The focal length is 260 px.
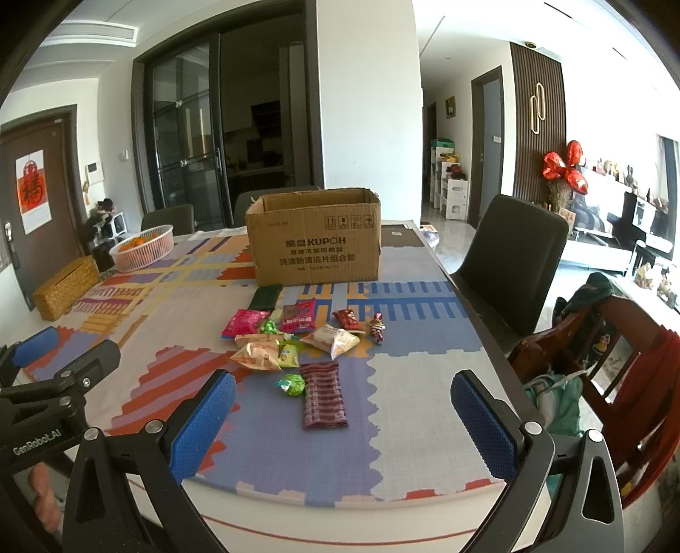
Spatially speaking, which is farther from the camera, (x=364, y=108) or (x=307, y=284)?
(x=364, y=108)

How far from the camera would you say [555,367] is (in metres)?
0.423

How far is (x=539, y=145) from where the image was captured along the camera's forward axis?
1709mm

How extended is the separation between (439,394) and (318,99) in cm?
159.6

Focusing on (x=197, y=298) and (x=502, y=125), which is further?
(x=502, y=125)

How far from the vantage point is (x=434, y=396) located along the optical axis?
26.7 centimetres

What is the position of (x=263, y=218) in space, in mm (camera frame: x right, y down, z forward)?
(-135, -124, 412)

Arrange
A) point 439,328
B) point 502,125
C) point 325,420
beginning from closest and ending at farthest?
point 325,420, point 439,328, point 502,125

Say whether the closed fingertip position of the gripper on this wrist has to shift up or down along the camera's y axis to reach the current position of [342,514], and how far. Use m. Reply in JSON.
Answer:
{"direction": "down", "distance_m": 0.148}

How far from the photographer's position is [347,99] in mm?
1222

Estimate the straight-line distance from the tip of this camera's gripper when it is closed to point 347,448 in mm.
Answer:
144

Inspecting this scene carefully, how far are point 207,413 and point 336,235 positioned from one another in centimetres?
38.8

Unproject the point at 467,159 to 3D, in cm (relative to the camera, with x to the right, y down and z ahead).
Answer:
(175.5, -189.5, 308.6)

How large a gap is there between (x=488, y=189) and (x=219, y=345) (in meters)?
3.742

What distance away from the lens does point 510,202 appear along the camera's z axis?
0.710 metres

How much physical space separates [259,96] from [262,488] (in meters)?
2.229

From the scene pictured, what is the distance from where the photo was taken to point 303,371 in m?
0.305

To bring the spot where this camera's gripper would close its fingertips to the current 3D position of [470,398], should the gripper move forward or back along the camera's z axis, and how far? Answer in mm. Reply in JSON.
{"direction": "back", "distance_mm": 43}

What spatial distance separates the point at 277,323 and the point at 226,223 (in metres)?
1.704

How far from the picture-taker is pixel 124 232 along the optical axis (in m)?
1.699

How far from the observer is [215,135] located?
1441mm

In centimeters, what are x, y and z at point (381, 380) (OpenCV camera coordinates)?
(4.4, 10.2, 29.4)

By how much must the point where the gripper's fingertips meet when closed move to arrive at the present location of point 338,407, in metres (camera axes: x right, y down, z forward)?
(-0.006, 0.083, 0.126)

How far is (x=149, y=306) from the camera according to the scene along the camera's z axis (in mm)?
449

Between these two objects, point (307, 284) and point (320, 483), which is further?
point (307, 284)

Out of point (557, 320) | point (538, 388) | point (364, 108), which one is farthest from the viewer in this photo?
point (364, 108)

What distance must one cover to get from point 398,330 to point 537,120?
2695mm
